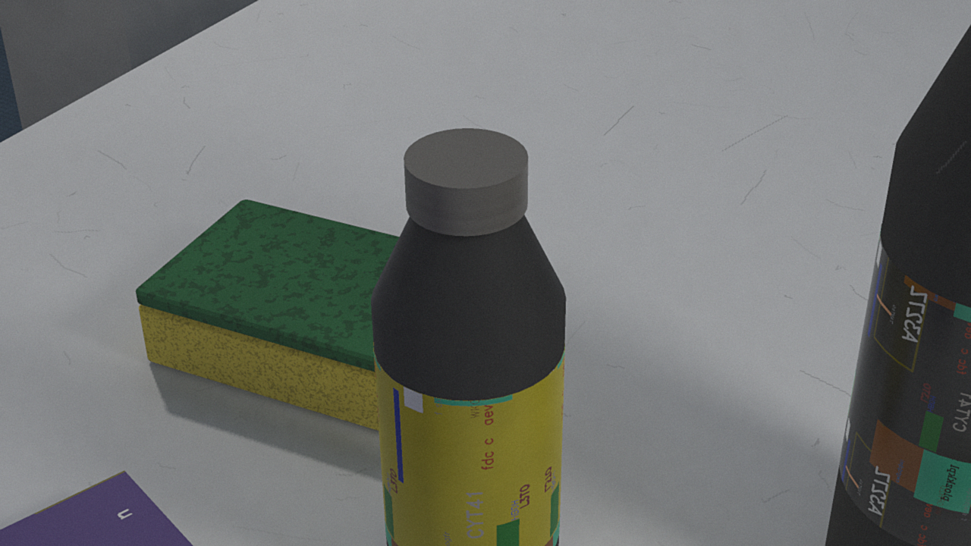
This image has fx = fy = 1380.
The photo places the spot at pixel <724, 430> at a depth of 45.6 centimetres.
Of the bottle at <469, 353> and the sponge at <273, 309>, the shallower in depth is the bottle.
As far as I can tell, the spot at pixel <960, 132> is 30.4 centimetres from the camera.
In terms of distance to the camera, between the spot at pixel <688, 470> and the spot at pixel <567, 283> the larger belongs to the spot at pixel <567, 283>.
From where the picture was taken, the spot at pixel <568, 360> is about 48.8 centimetres away.
